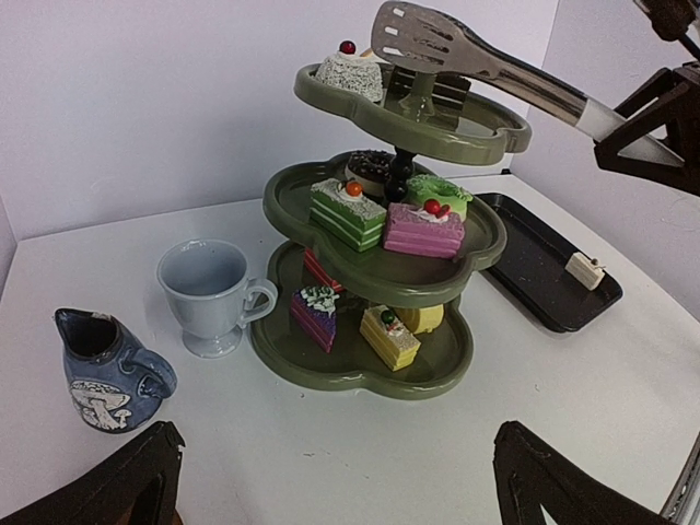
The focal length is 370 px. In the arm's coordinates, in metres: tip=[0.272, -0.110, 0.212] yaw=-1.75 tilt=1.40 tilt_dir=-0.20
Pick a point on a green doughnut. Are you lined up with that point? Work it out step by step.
Green doughnut: at (427, 186)
Spot straight below the gripper: below the picture
Offset right in the picture ≈ 0.093 m
Offset up in the picture ≈ 0.284 m
Picture right, in the arm's axes = (cos(yaw), sin(yaw)) = (cos(-1.75), sin(-1.75)) = (-0.178, -0.984)
Picture up, in the arm's axes = (-sin(yaw), cos(yaw)) = (0.984, -0.178)
Move = offset right × picture right + offset up × picture up = 0.093 × (-0.178, -0.984) + 0.284 × (0.984, -0.178) = (0.263, -0.142) m
New position = tip + move = (0.272, -0.110) + (0.263, -0.142) = (0.535, -0.252) m
Distance to move = √(0.263² + (-0.142)²) = 0.299 m
Lined up (within 0.02 m)? 0.299 ≥ 0.02, so no
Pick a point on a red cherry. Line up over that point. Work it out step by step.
Red cherry: at (346, 48)
Spot straight below the gripper: below the picture
Offset right in the picture ≈ -0.006 m
Offset up in the picture ≈ 0.264 m
Picture right, in the arm's axes = (cos(yaw), sin(yaw)) = (cos(-1.75), sin(-1.75)) = (-0.178, -0.984)
Picture up, in the arm's axes = (-sin(yaw), cos(yaw)) = (0.984, -0.178)
Move = offset right × picture right + offset up × picture up = -0.006 × (-0.178, -0.984) + 0.264 × (0.984, -0.178) = (0.261, -0.041) m
New position = tip + move = (0.272, -0.110) + (0.261, -0.041) = (0.533, -0.151) m
Distance to move = √(0.261² + (-0.041)²) = 0.264 m
Lined up already (within 0.02 m)? 0.264 ≥ 0.02, so no
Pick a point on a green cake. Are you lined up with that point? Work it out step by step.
Green cake: at (348, 216)
Spot straight below the gripper: below the picture
Offset right in the picture ≈ 0.014 m
Offset up in the picture ≈ 0.217 m
Picture right, in the arm's axes = (cos(yaw), sin(yaw)) = (cos(-1.75), sin(-1.75)) = (-0.178, -0.984)
Picture up, in the arm's axes = (-sin(yaw), cos(yaw)) = (0.984, -0.178)
Move = offset right × picture right + offset up × picture up = 0.014 × (-0.178, -0.984) + 0.217 × (0.984, -0.178) = (0.211, -0.052) m
New position = tip + move = (0.272, -0.110) + (0.211, -0.052) = (0.483, -0.162) m
Distance to move = √(0.211² + (-0.052)²) = 0.217 m
Lined up (within 0.02 m)? 0.217 ≥ 0.02, so no
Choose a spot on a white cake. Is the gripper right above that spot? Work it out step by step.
White cake: at (346, 71)
Spot straight below the gripper: below the picture
Offset right in the picture ≈ -0.003 m
Offset up in the picture ≈ 0.243 m
Picture right, in the arm's axes = (cos(yaw), sin(yaw)) = (cos(-1.75), sin(-1.75)) = (-0.178, -0.984)
Picture up, in the arm's axes = (-sin(yaw), cos(yaw)) = (0.984, -0.178)
Move = offset right × picture right + offset up × picture up = -0.003 × (-0.178, -0.984) + 0.243 × (0.984, -0.178) = (0.240, -0.040) m
New position = tip + move = (0.272, -0.110) + (0.240, -0.040) = (0.512, -0.150) m
Distance to move = √(0.240² + (-0.040)²) = 0.243 m
Lined up (within 0.02 m)? 0.243 ≥ 0.02, so no
